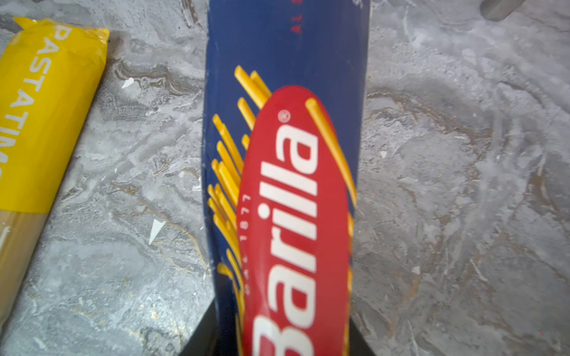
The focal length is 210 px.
nearer the camera? the surface at (166,135) or the surface at (255,106)
Answer:
surface at (255,106)
Tell me how far into the scene the surface at (83,311) sits, measured from the camera. I need it in cm. Number only.
Answer:
15.0
Can you measure the surface at (35,93) to the surface at (166,135) (cm)? Number only.
Answer:
9.8
Give the depth of the surface at (493,158) relative to the camera. I need it in cm. Number only.
Answer:
18.2
Depth reading at the surface at (98,77) (cm)? Number only.
Answer:
17.4
